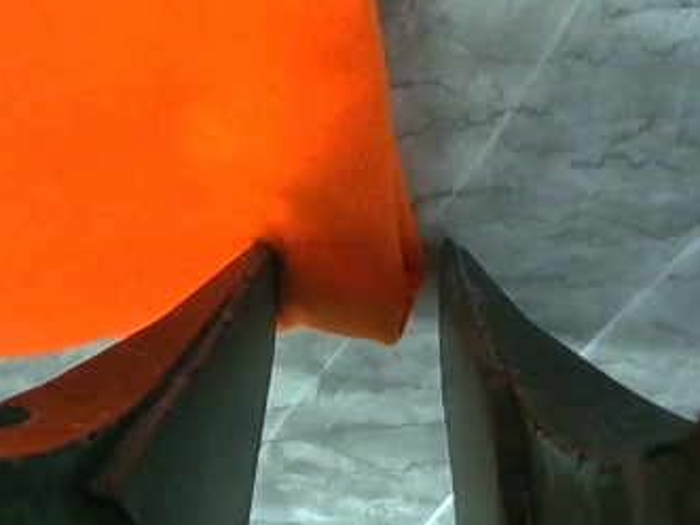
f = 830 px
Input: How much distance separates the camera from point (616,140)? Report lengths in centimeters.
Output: roughly 13.1 cm
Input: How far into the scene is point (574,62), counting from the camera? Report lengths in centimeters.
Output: roughly 12.5 cm
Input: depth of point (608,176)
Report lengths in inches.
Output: roughly 5.3 in
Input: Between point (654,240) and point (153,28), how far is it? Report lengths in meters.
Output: roughly 0.089 m
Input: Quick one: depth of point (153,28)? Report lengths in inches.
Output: roughly 4.8 in
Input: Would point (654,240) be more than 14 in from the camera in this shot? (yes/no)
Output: no
